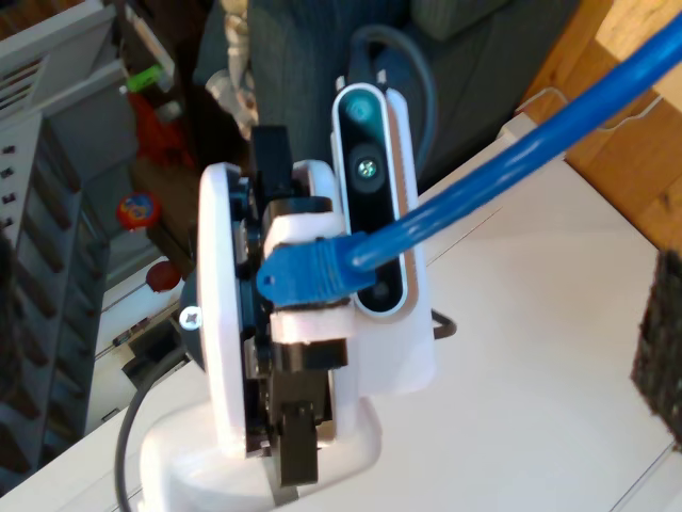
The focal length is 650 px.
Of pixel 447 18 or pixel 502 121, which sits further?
pixel 502 121

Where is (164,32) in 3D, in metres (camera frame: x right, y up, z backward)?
(-0.750, 0.900, -2.660)

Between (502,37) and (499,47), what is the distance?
34 millimetres

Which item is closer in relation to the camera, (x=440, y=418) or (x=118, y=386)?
(x=440, y=418)

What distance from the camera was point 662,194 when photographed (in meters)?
1.957

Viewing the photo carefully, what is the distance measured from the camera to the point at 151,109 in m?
3.332

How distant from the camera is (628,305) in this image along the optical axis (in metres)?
1.884

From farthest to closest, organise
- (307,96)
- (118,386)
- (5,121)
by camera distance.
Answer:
1. (118,386)
2. (5,121)
3. (307,96)

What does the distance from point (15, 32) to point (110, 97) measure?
2.395ft

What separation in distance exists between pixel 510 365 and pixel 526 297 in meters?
0.235

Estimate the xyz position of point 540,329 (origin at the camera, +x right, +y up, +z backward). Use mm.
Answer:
(521, -204, -1768)

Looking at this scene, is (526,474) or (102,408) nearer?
(526,474)

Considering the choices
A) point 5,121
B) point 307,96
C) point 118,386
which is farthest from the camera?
point 118,386

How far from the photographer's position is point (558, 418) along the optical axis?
1.617 metres

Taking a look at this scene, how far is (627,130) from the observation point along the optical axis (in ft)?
6.309

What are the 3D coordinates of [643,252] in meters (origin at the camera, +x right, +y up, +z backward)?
(0.910, 0.005, -2.023)

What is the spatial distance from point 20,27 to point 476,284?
220.9cm

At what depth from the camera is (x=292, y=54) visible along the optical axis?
3.520 ft

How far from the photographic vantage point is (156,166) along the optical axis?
13.216 ft

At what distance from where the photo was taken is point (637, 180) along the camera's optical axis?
78.82 inches

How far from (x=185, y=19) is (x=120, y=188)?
1991mm

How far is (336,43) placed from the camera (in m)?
1.097

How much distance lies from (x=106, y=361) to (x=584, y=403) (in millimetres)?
3666
